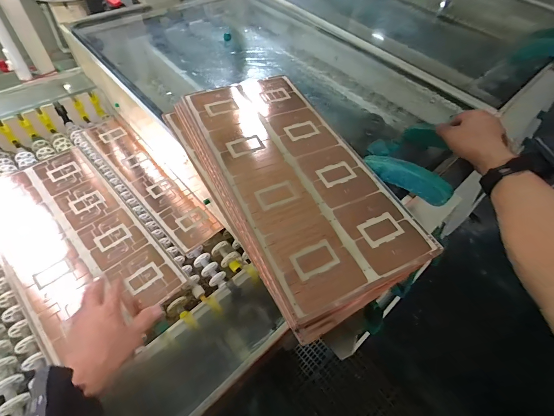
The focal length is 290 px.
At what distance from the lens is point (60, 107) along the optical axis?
78.9 centimetres

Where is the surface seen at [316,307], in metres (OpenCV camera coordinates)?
(0.049, 0.126, 0.369)

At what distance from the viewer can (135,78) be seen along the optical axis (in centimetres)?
87.9

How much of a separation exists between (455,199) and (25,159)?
3.641ft

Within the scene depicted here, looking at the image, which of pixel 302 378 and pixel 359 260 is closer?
pixel 359 260

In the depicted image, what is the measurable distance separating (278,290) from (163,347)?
226mm

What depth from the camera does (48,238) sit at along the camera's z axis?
0.59 meters

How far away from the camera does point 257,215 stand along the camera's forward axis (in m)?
0.43

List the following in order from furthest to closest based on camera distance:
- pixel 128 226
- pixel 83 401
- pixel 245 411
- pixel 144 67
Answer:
pixel 245 411, pixel 144 67, pixel 128 226, pixel 83 401

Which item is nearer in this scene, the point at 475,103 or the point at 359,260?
the point at 359,260

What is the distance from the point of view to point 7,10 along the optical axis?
701mm

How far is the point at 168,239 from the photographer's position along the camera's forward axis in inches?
24.70

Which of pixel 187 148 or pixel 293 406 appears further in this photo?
pixel 293 406

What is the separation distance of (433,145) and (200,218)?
514 mm

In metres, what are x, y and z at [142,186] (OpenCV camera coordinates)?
(-0.328, -0.052, 0.695)

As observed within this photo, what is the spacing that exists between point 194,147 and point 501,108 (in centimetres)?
69.5

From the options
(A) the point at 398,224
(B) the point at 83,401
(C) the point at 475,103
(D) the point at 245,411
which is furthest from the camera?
(D) the point at 245,411

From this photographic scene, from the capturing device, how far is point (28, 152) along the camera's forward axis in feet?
2.40

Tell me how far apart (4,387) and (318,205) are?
582 mm

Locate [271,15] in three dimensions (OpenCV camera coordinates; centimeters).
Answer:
(-1.9, -66.5, 99.0)

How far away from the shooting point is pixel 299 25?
929 millimetres

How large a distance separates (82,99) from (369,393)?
162.0 centimetres

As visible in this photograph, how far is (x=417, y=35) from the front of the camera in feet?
3.80
